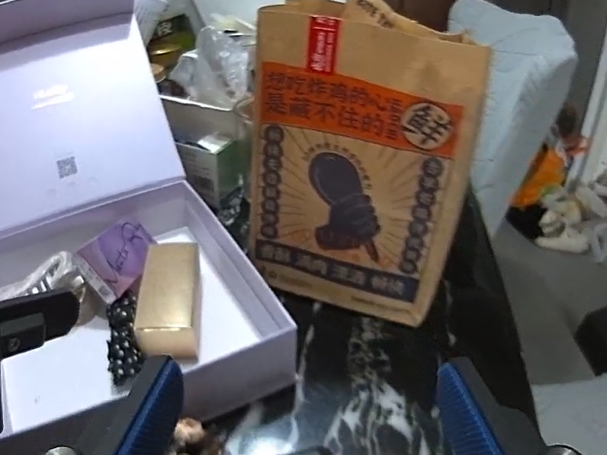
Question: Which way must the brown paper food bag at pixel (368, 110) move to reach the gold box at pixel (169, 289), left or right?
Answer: Left

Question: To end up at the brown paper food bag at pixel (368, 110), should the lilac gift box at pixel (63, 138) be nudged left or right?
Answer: Right

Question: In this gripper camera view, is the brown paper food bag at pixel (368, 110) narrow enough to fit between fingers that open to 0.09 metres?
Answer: No

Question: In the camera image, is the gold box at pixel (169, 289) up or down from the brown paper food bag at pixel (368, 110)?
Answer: Down

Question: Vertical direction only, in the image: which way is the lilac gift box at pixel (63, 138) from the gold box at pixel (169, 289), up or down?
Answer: Up

